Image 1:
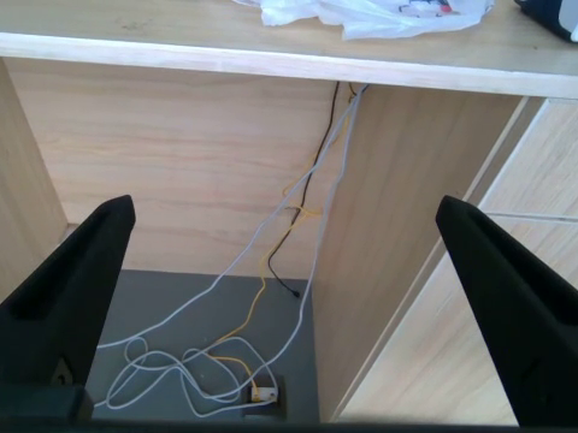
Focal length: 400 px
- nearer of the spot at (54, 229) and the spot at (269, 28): the spot at (269, 28)
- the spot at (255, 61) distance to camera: 11.8 in
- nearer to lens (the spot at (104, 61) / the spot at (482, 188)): the spot at (104, 61)
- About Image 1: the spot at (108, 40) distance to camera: 11.4 in
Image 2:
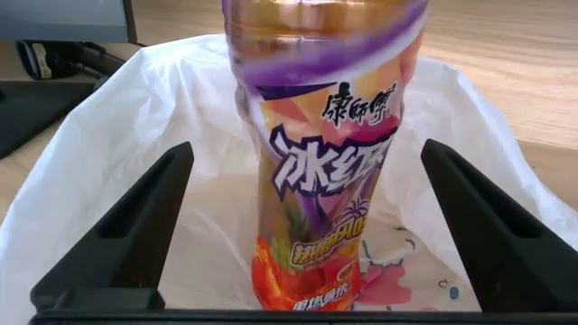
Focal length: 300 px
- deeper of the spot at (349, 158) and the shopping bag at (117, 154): the shopping bag at (117, 154)
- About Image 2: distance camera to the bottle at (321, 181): 4.2 in
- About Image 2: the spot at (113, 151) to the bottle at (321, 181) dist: 4.2 in
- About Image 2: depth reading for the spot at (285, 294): 5.9 in
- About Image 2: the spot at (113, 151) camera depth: 5.7 in
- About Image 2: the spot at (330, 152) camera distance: 3.9 in
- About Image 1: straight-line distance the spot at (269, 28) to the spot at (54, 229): 38.0 in
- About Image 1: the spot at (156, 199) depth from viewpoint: 42.1 in
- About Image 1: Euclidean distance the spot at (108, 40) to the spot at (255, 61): 4.3 in
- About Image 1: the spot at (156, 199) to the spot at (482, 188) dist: 33.7 in
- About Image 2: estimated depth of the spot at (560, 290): 2.4 in
